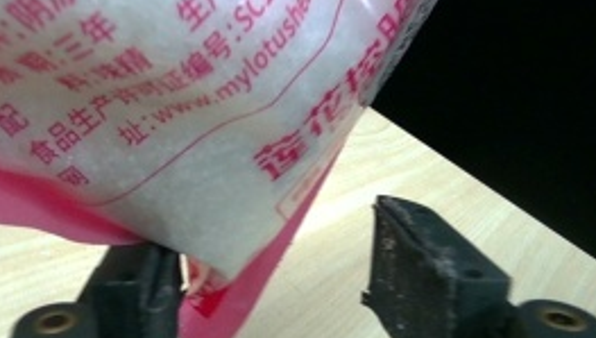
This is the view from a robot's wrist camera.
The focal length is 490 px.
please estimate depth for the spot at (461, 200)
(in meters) Somewhere near 0.320m.
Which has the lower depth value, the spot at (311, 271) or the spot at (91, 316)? I'd say the spot at (91, 316).
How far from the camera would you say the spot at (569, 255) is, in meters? I'd estimate 0.323m.
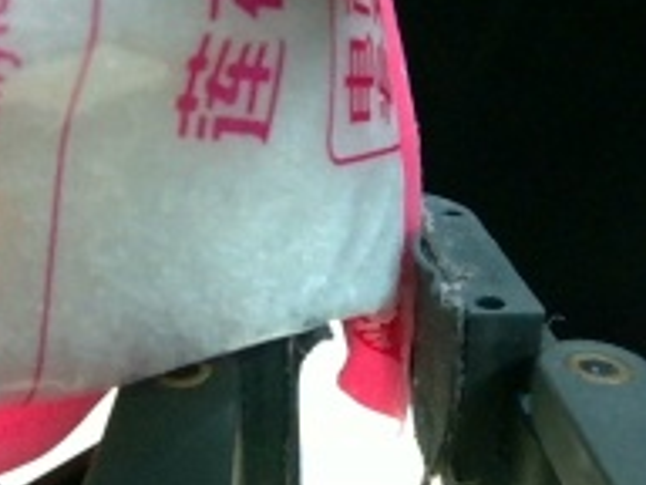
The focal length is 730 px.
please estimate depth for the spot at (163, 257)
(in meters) Somewhere near 0.067m.
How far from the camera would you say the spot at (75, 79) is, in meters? I'd estimate 0.057m.
